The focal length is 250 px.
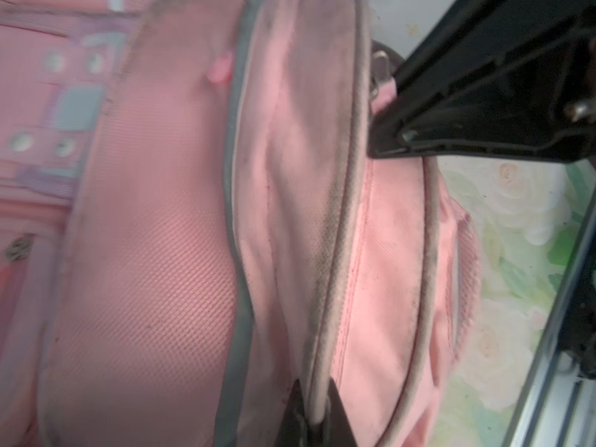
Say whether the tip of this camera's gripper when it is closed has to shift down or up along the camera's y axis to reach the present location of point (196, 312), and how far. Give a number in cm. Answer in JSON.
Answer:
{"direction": "up", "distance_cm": 2.3}

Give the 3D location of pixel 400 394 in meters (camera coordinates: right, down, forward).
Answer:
(0.042, 0.065, 0.095)

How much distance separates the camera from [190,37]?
15.0 cm

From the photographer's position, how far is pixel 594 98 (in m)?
0.07

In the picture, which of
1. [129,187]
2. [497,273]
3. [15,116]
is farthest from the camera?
[497,273]

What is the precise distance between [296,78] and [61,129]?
153 mm

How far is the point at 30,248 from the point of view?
0.13 metres

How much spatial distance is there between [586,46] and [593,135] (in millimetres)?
26

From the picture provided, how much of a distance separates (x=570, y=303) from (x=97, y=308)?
1.360ft

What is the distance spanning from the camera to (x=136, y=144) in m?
0.14

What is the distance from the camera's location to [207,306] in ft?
0.34

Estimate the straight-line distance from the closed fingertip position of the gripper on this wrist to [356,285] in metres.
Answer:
0.04

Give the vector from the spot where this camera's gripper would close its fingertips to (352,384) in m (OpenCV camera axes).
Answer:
(0.017, 0.002, 0.004)

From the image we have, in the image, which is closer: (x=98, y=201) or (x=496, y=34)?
(x=496, y=34)

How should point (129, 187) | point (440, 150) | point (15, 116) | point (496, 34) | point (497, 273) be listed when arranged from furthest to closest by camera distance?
1. point (497, 273)
2. point (15, 116)
3. point (129, 187)
4. point (440, 150)
5. point (496, 34)

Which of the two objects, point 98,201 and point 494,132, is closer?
point 494,132

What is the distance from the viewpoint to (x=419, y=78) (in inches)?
3.17

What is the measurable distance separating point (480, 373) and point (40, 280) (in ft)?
1.09

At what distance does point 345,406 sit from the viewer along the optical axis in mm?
92

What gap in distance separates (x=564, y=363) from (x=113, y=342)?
0.38m

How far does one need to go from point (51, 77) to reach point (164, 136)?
0.11 meters

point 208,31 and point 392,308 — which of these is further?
point 208,31

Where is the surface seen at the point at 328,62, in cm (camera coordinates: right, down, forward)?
(1.1, -5.1, 9.0)

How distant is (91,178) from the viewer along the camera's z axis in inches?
5.33

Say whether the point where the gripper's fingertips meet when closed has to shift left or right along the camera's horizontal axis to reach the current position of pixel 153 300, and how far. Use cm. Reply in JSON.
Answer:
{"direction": "left", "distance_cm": 6.6}

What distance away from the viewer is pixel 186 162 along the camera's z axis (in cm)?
12.5

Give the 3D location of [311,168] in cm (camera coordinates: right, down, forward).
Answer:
(0.5, -1.7, 8.5)
